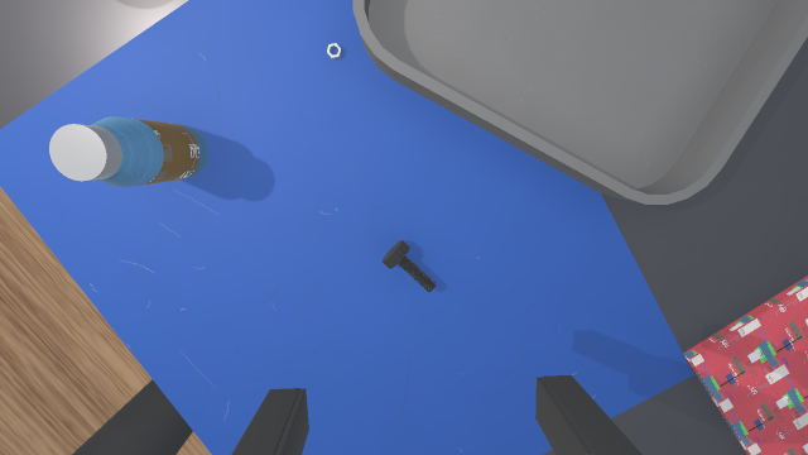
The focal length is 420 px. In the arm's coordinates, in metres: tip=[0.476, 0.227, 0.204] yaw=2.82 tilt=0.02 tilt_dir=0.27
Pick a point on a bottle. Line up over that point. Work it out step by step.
Bottle: at (129, 152)
Where the gripper would land: (407, 248)
Offset right in the picture ≈ -0.160 m
Offset up in the picture ≈ 0.079 m
Picture right, in the arm's axes = (cos(yaw), sin(yaw)) = (cos(2.82), sin(2.82)) = (-0.949, 0.316)
Picture up, in the arm's axes = (-sin(yaw), cos(yaw)) = (-0.316, -0.949)
Move = offset right · picture right + offset up · picture up = -0.160 · (-0.949, 0.316) + 0.079 · (-0.316, -0.949) = (0.127, -0.126) m
Goal = tip + move = (0.476, 0.227) + (0.127, -0.126) = (0.603, 0.101) m
Length of the move = √(0.127² + (-0.126)²) = 0.179 m
Lined up before moving (within 0.02 m)? 0.179 ≥ 0.02, so no
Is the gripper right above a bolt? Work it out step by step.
Bolt: at (407, 264)
Where the gripper would land: (407, 248)
Offset right in the picture ≈ -0.001 m
Offset up in the picture ≈ -0.013 m
Picture right, in the arm's axes = (cos(yaw), sin(yaw)) = (cos(2.82), sin(2.82)) = (-0.949, 0.316)
Picture up, in the arm's axes = (-sin(yaw), cos(yaw)) = (-0.316, -0.949)
Move = offset right · picture right + offset up · picture up = -0.001 · (-0.949, 0.316) + (-0.013) · (-0.316, -0.949) = (0.005, 0.012) m
Goal = tip + move = (0.476, 0.227) + (0.005, 0.012) = (0.481, 0.239) m
Length of the move = √(0.005² + 0.012²) = 0.013 m
Lined up (within 0.02 m)? 0.013 < 0.02, so yes
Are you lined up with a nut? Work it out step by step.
Nut: at (331, 47)
Where the gripper would land: (407, 248)
Offset right in the picture ≈ -0.052 m
Offset up in the picture ≈ 0.153 m
Picture right, in the arm's axes = (cos(yaw), sin(yaw)) = (cos(2.82), sin(2.82)) = (-0.949, 0.316)
Picture up, in the arm's axes = (-sin(yaw), cos(yaw)) = (-0.316, -0.949)
Move = offset right · picture right + offset up · picture up = -0.052 · (-0.949, 0.316) + 0.153 · (-0.316, -0.949) = (0.001, -0.162) m
Goal = tip + move = (0.476, 0.227) + (0.001, -0.162) = (0.477, 0.065) m
Length of the move = √(0.001² + (-0.162)²) = 0.162 m
Lined up (within 0.02 m)? 0.162 ≥ 0.02, so no
